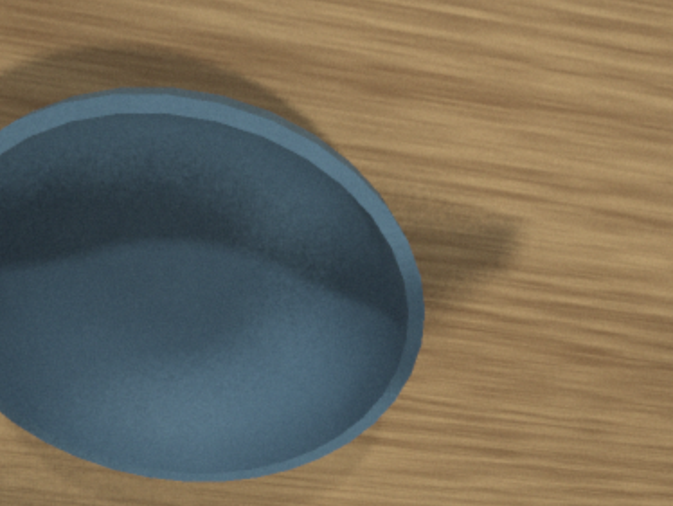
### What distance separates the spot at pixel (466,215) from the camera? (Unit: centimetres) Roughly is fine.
15cm.

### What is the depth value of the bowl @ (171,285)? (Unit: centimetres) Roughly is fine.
15cm.

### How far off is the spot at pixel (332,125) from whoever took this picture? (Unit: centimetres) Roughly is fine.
13cm.

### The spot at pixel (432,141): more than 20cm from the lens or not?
No.

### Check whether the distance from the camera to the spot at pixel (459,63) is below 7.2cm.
No.

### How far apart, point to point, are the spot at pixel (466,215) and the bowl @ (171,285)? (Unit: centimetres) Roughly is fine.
6cm.

